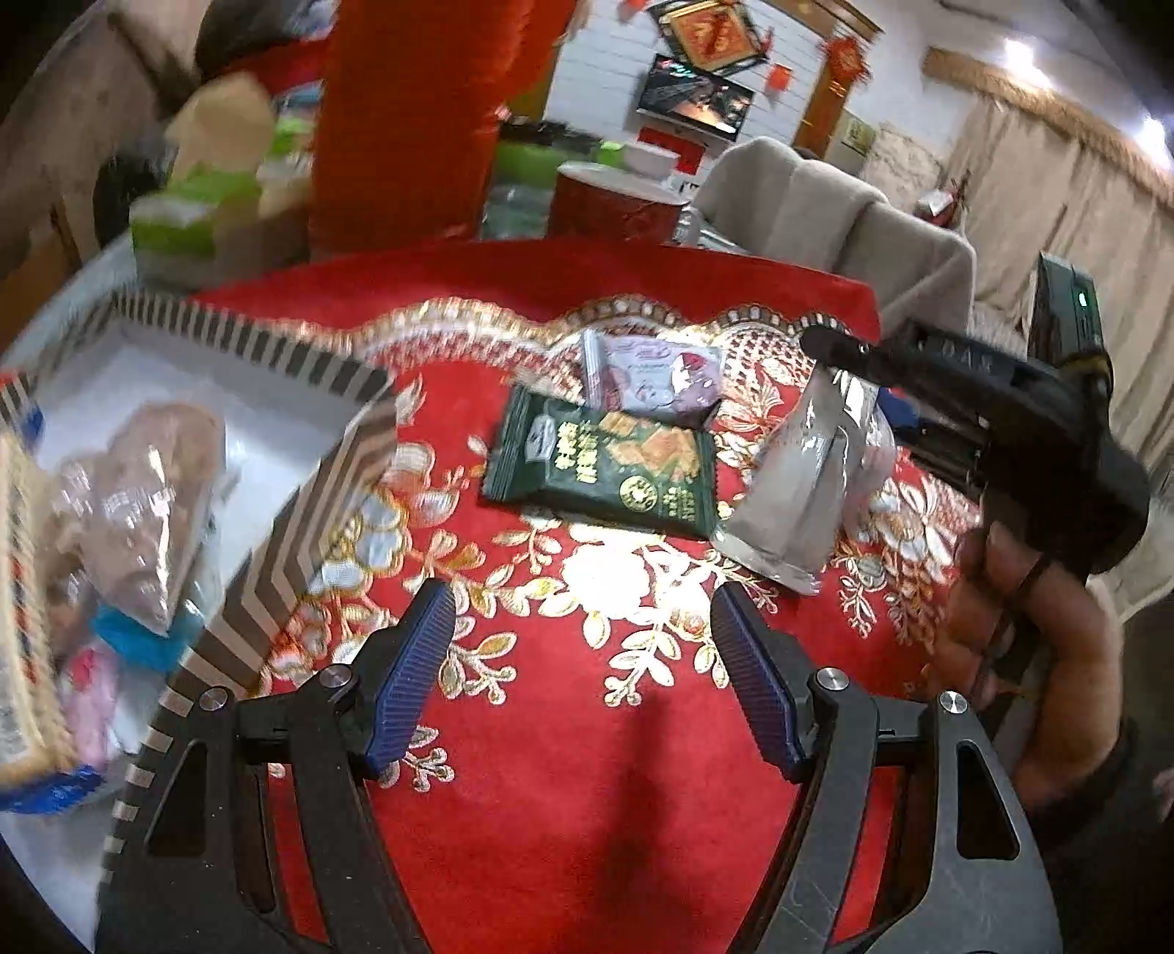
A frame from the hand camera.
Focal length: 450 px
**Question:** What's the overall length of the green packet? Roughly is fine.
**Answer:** 9 cm

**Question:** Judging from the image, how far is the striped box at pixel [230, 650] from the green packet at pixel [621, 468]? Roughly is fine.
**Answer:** 15 cm

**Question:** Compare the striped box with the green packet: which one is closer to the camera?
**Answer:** the striped box

